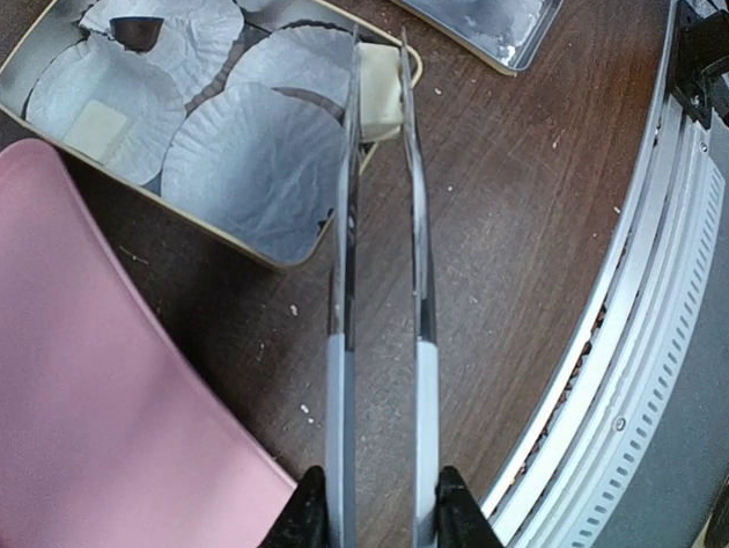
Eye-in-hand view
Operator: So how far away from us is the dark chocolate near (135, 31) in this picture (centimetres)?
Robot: I'd estimate 15.2 cm.
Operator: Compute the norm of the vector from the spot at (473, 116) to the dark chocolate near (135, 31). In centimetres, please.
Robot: I get 19.7 cm.
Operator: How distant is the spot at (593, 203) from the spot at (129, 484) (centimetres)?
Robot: About 33.4 cm.
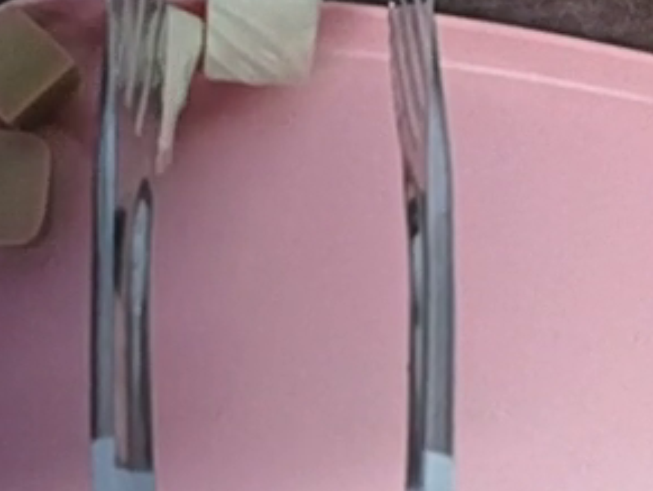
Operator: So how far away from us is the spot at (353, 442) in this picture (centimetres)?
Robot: I'd estimate 17.1 cm.
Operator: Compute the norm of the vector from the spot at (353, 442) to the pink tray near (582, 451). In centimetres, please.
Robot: I get 5.9 cm.
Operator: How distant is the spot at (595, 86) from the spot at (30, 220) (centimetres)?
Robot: About 14.5 cm.
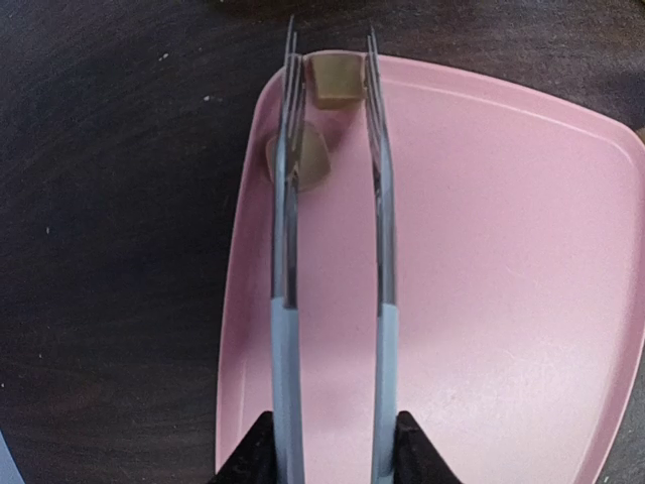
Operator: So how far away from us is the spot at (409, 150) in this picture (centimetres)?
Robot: I'd estimate 14.8 cm.
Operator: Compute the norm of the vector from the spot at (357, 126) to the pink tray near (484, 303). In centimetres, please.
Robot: I get 10.1 cm.
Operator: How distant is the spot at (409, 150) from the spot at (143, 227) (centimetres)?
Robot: About 13.8 cm.
